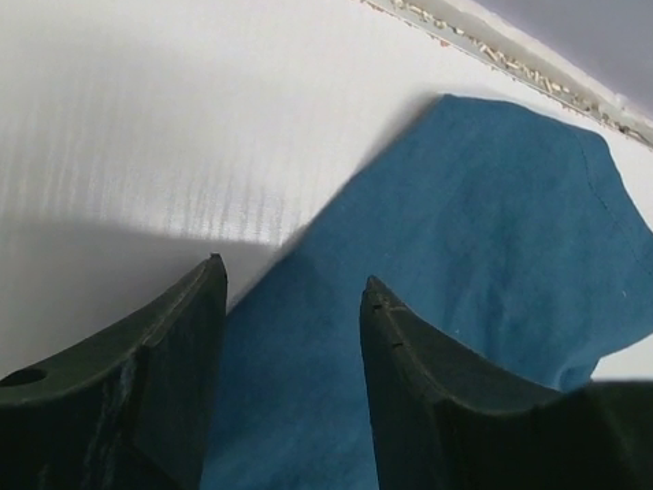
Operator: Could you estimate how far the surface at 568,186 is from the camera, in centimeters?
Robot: 20.8 centimeters
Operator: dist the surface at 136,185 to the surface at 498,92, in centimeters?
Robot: 14.1 centimeters
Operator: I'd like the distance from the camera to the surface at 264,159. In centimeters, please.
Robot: 15.5 centimeters
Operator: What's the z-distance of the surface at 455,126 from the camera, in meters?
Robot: 0.181 meters
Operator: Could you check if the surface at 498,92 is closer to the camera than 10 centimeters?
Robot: No
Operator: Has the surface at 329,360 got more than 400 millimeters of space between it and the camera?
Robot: No
